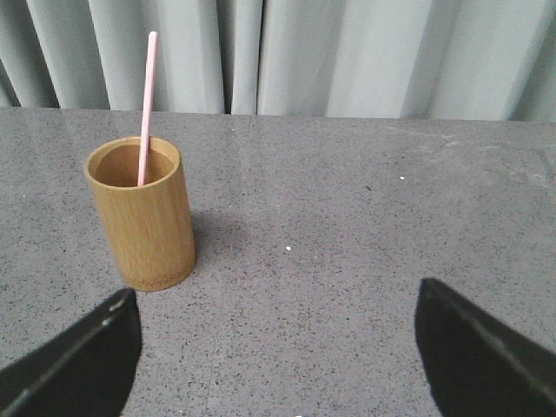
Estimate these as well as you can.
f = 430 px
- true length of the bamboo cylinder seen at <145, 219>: 6 inches.
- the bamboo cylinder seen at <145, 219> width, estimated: 3 inches.
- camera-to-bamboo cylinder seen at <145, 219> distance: 14 inches.
